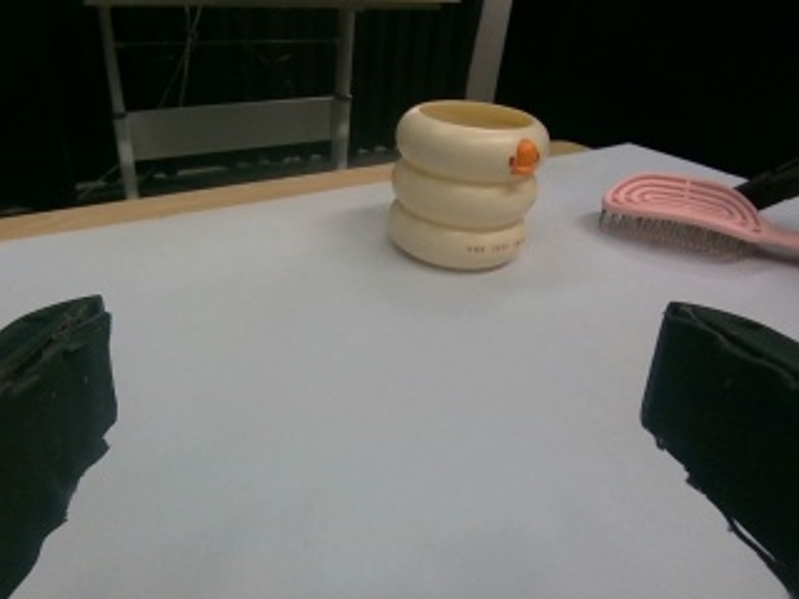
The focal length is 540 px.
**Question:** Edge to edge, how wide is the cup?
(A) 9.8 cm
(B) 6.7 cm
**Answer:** (A)

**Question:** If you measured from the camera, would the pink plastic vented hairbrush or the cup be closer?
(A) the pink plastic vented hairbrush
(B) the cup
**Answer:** (B)

